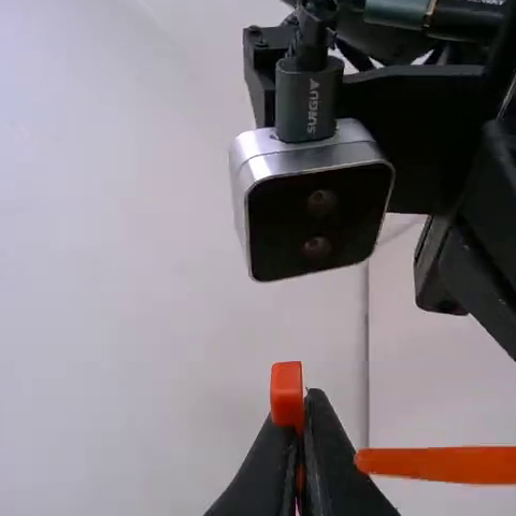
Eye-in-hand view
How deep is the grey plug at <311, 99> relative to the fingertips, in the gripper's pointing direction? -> 1.6 in.
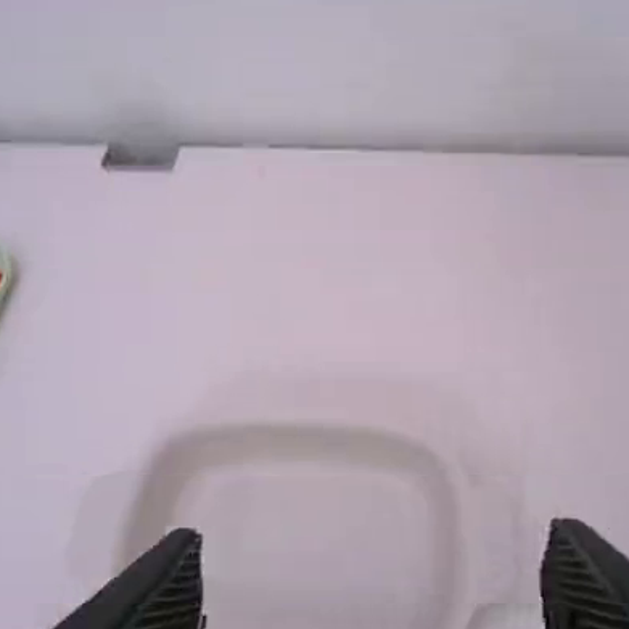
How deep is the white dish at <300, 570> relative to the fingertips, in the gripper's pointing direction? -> 7.7 in.
